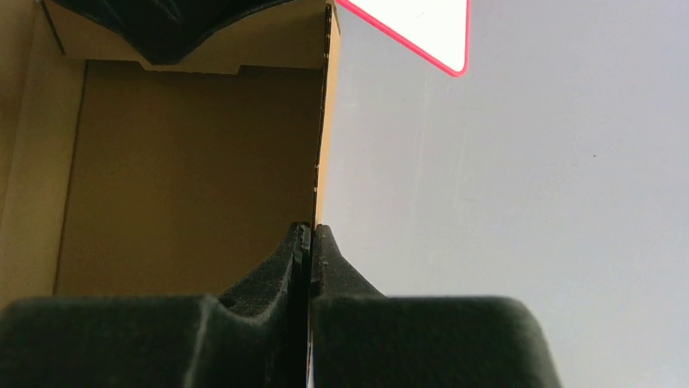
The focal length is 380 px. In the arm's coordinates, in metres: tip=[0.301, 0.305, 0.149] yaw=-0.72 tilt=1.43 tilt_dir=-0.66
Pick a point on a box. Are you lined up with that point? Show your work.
Box: pixel (142, 168)
Going straight down, the gripper lands at: (15, 198)
Gap right in the picture: about 0.031 m
Gap up in the picture: about -0.007 m (measured parallel to the ground, though from here the point appears above the landing spot)
Picture right, in the arm's axes = (cos(yaw), sin(yaw)) = (cos(-0.72), sin(-0.72)) = (0.752, -0.659)
Picture up, in the arm's axes = (-sin(yaw), cos(yaw)) = (0.659, 0.752)
Move = gap right * picture right + gap up * picture up = 0.031 * (0.752, -0.659) + (-0.007) * (0.659, 0.752) = (0.019, -0.026) m
Goal = tip + move = (0.301, 0.305) + (0.019, -0.026) = (0.320, 0.279) m
Distance to move = sqrt(0.019^2 + (-0.026)^2) = 0.032 m
Lined up (within 0.02 m)? 0.032 >= 0.02, so no
